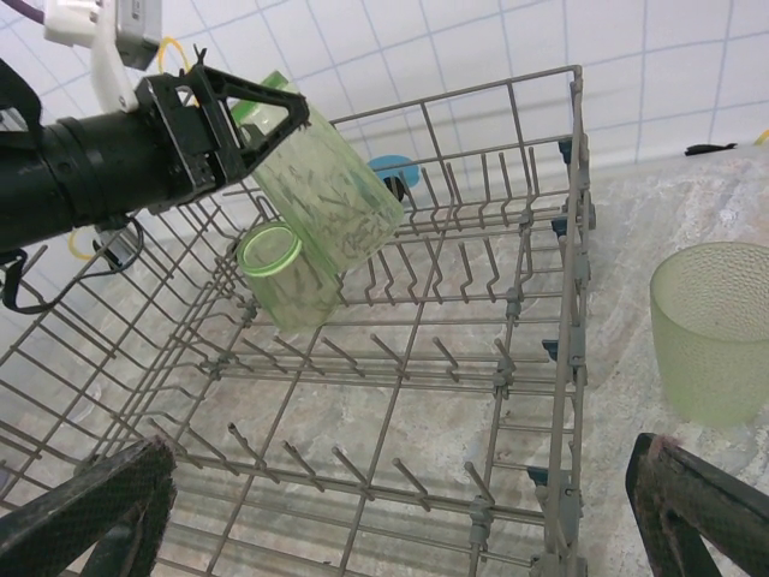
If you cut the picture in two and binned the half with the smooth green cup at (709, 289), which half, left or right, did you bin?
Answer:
right
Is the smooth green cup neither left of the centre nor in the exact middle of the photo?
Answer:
yes
